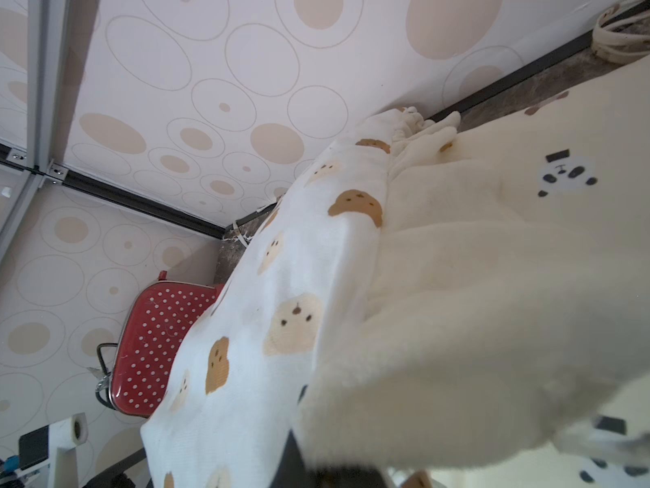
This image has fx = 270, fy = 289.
Give me the depth of the point at x=209, y=370. Answer: Roughly 20.5 centimetres.
Depth reading at the point at x=492, y=91? Answer: Roughly 37.3 centimetres.
quick check: the point at x=3, y=392 or the point at x=208, y=346 closer to cam? Answer: The point at x=208, y=346.
I need to know which of the point at x=169, y=238 and the point at x=276, y=258 is farther from the camera. Answer: The point at x=169, y=238.
Distance between the point at x=492, y=91 and the point at x=208, y=346 please Answer: Roughly 44.9 centimetres.
